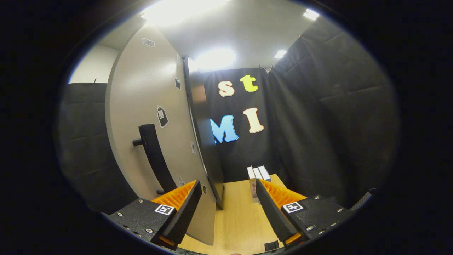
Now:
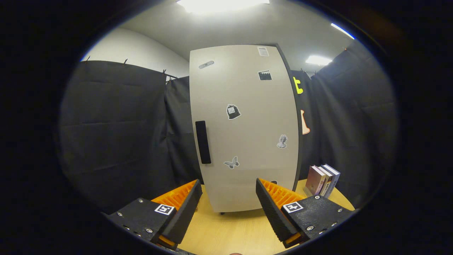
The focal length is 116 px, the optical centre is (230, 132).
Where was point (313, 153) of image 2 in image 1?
[267, 152]
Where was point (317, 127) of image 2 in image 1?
[274, 123]
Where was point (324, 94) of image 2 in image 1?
[279, 89]
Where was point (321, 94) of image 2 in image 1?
[277, 89]
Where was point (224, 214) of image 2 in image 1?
hidden
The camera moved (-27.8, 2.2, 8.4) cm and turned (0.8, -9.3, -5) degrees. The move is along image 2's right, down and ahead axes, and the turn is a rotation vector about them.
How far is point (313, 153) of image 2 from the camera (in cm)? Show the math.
Match in image 1: (267, 152)
Lens distortion: too large to triangulate
Depth by eye ≈ 92.5 cm
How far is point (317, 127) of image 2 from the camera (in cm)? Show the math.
Match in image 1: (274, 123)
Lens distortion: too large to triangulate
Depth by eye ≈ 95.4 cm
